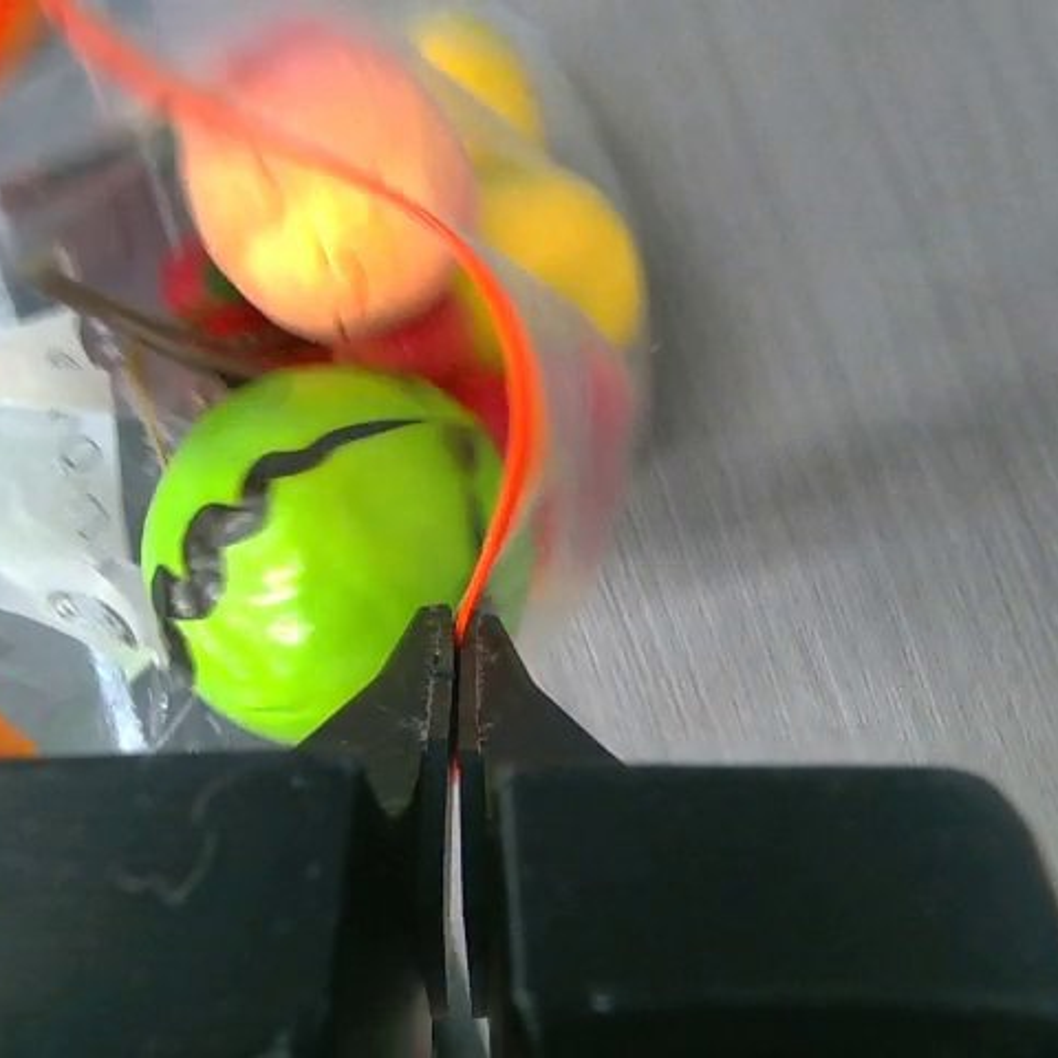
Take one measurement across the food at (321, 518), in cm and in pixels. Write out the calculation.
Actual size ≈ 7.3 cm
Edge pixels: (170, 653), (451, 402)
Apparent size = sqrt((451 - 170)^2 + (653 - 402)^2) = 377 px
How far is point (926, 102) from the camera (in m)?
0.285
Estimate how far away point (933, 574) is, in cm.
30.2
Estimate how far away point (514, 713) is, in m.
0.097
